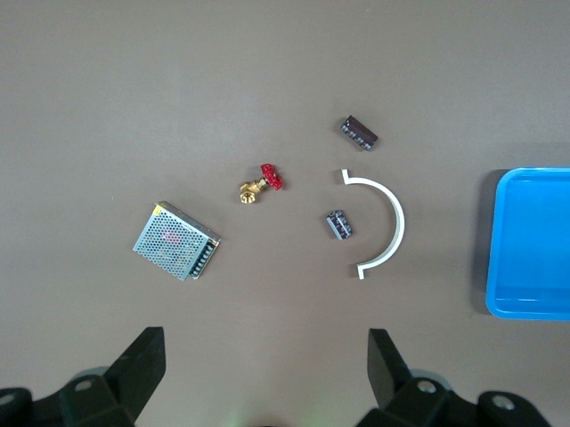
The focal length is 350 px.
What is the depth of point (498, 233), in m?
0.57
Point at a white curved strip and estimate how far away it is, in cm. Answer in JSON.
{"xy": [398, 235], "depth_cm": 60.1}
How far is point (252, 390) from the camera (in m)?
0.69
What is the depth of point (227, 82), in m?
0.60
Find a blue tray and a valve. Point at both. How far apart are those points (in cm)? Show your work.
Blue tray: pixel (529, 262), depth ≈ 61.2 cm
Valve: pixel (250, 189), depth ≈ 59.5 cm
Difference in the image plane ≈ 51.3 cm
Depth difference = 61.2 − 59.5 = 1.7 cm
Total distance = √(difference in the image plane² + depth difference²) = √(51.3² + 1.7²) = 51.3 cm
